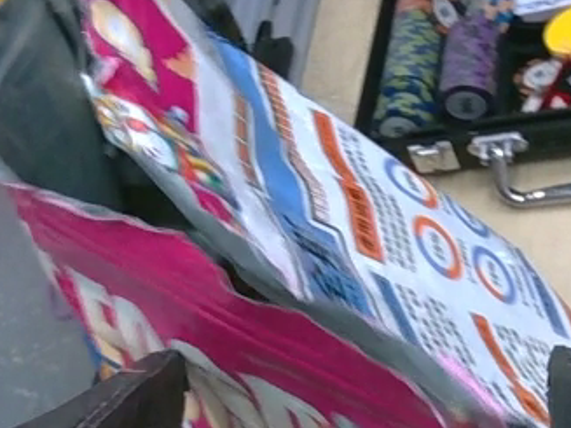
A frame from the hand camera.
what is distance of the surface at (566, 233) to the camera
Roughly 444 millimetres.

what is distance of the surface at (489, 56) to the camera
Roughly 508 millimetres.

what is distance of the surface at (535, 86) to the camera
Roughly 499 millimetres.

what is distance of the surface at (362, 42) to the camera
Roughly 637 millimetres.

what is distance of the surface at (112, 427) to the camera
Roughly 104 millimetres.

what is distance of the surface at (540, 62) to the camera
Roughly 516 millimetres.

